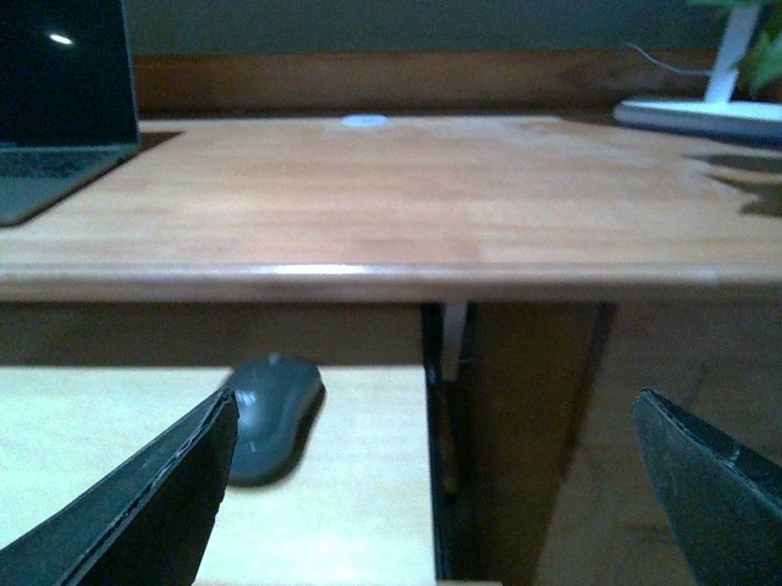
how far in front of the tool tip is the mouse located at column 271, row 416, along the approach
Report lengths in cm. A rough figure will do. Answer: 12cm
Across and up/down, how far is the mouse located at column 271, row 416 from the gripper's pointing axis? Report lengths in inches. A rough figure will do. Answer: left by 3in and down by 5in
